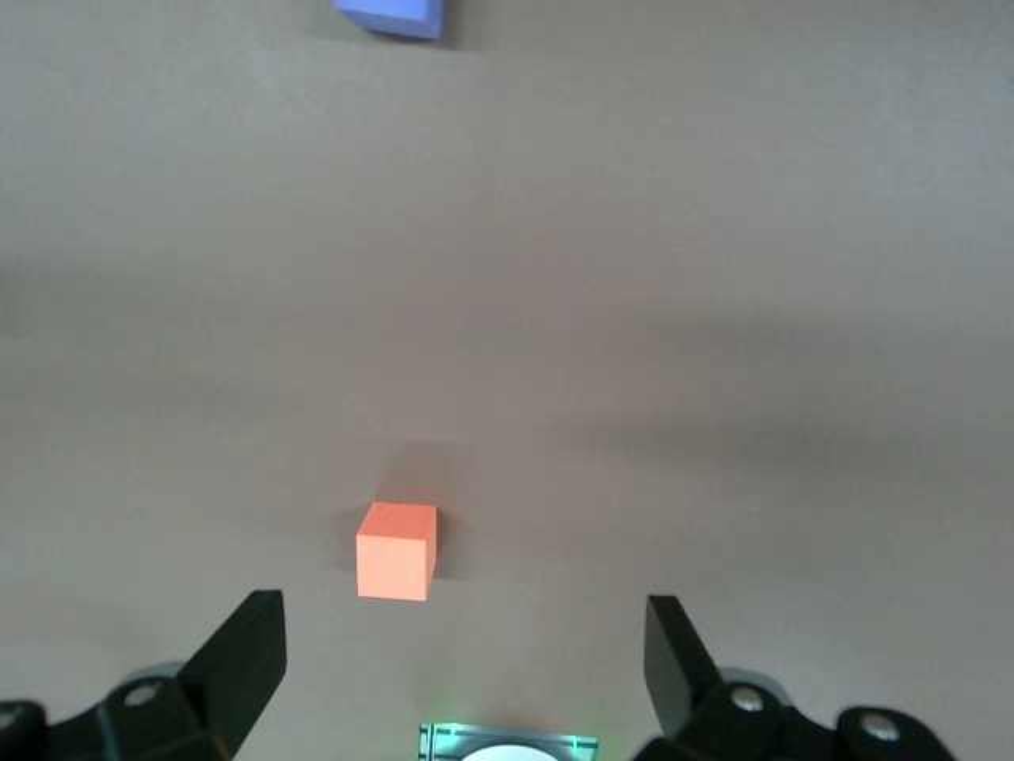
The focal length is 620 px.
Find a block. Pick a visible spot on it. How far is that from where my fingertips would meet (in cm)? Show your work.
Where the fingertips would meet: pixel (470, 606), depth ≈ 16.4 cm
Block: pixel (396, 539), depth ≈ 52.6 cm
Forward = object depth - fingertip depth = 52.6 - 16.4 = 36.2 cm
Right of the fingertips ≈ -8.7 cm
Down from the fingertips ≈ 7.5 cm
Total distance = sqrt(forward^2 + right^2 + down^2) = sqrt(36.2^2 + (-8.7)^2 + 7.5^2) = 38.0 cm
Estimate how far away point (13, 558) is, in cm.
61.0
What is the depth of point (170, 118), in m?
0.472
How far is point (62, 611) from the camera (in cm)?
63.0
